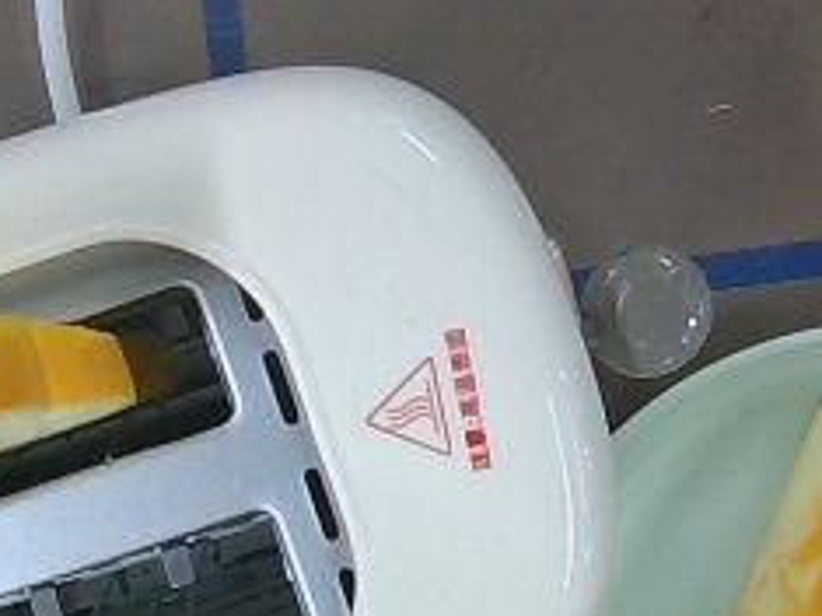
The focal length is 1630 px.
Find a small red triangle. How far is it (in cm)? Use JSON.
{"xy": [411, 404], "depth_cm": 27.8}
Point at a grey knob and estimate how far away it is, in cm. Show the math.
Position in the image: (648, 306)
Opposite edges: (645, 246), (645, 379)
Size in the image = 379 - 246 = 133 px
Real size ≈ 2.5 cm
Distance from the camera = focal length · real size / size in the image = 1630 · 2.5 / 133 = 30.6 cm
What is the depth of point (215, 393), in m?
0.289
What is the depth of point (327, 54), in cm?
42.3
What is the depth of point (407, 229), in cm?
27.3
